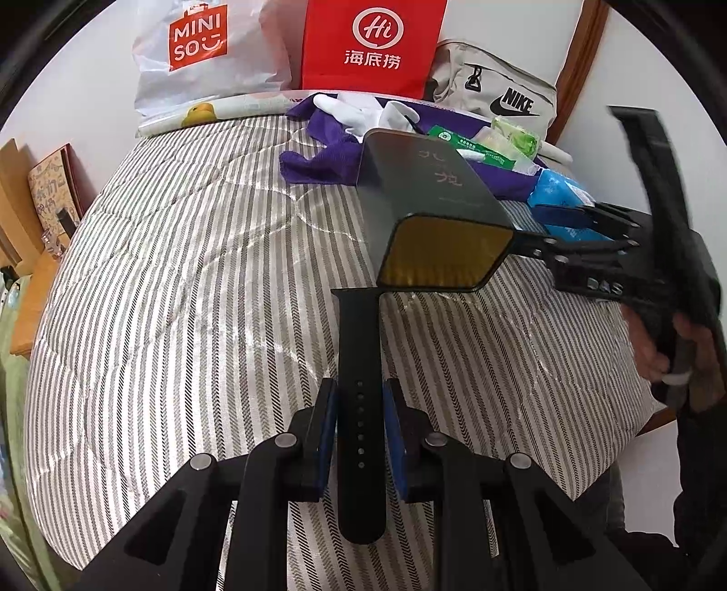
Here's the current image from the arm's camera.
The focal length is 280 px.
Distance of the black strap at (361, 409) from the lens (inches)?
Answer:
Roughly 4.7 in from the viewpoint.
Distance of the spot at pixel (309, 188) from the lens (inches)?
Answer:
Roughly 9.0 in from the viewpoint.
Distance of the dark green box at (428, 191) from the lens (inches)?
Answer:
Roughly 5.4 in from the viewpoint.
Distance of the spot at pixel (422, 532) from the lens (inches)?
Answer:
Roughly 4.2 in from the viewpoint.
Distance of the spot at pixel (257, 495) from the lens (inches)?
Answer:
Roughly 2.2 in from the viewpoint.
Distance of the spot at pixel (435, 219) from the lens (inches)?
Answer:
Roughly 5.1 in from the viewpoint.
